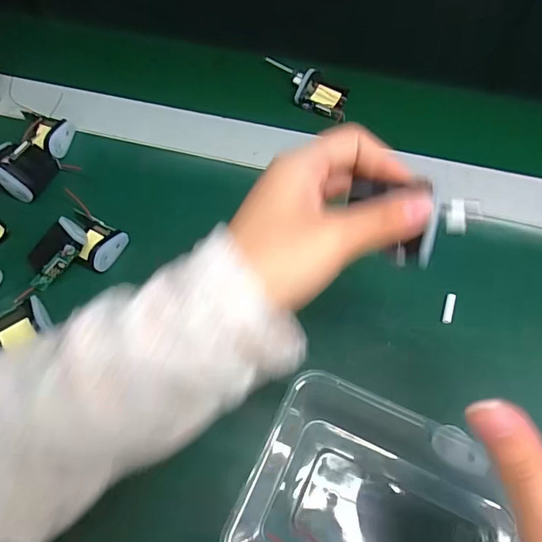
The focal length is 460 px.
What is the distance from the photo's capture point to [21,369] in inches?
7.39

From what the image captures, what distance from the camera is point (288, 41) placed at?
609 millimetres

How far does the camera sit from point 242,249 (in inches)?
7.10

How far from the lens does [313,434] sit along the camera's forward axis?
0.983 feet

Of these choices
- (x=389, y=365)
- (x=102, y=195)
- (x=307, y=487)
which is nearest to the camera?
(x=307, y=487)

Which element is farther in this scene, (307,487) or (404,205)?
(307,487)

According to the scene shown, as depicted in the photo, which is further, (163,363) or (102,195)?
(102,195)

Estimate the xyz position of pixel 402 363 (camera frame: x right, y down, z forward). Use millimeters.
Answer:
(92, 65, 325)

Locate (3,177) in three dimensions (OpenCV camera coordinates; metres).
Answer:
(-0.217, -0.076, 0.375)

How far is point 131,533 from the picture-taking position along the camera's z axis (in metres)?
0.271

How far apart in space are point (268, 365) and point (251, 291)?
6.1 centimetres

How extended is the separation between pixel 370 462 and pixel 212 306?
7.21 inches

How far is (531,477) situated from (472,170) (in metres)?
0.305

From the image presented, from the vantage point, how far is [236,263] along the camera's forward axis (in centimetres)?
17.9

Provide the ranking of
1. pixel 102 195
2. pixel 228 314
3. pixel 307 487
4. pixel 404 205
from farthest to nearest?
pixel 102 195, pixel 307 487, pixel 404 205, pixel 228 314

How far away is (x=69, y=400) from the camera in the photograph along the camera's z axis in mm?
176

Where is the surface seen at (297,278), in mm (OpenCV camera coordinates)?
(11, 3, 183)

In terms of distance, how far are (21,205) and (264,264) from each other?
0.296m

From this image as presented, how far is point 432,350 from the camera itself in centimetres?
32.7

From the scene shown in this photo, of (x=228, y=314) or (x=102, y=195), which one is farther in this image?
(x=102, y=195)

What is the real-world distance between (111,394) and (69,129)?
1.034 feet

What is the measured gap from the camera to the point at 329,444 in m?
0.299

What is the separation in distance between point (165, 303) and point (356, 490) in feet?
0.624
